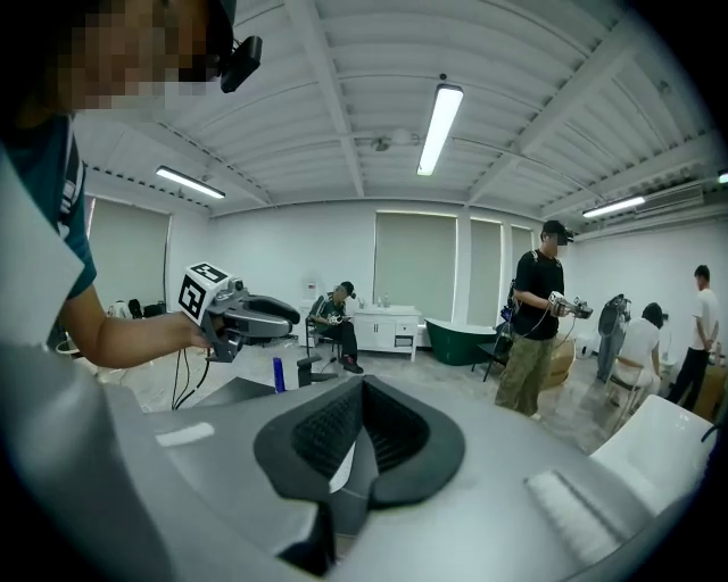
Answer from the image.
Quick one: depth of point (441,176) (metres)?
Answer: 2.36
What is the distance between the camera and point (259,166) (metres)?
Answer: 2.13
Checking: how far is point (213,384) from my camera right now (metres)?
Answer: 1.55
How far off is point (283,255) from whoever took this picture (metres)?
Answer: 3.40
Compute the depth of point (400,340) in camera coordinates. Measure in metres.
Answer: 2.72
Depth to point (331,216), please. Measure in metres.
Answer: 3.27
